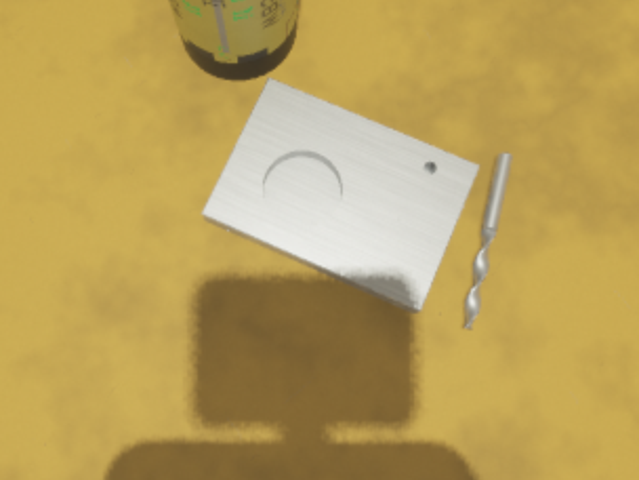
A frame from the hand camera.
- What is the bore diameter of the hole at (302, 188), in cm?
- 3.0 centimetres.
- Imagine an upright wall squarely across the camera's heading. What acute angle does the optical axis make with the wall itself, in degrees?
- 12 deg.
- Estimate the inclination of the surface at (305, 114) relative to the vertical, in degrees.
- 90 deg.
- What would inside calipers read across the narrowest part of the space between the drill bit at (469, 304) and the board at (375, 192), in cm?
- 0.7 centimetres.
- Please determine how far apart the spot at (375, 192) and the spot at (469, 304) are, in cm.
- 5.4 centimetres.
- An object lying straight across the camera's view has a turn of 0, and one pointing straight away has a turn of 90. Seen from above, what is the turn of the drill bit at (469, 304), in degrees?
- 75 deg.
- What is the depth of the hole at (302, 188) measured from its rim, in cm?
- 0.7 centimetres.
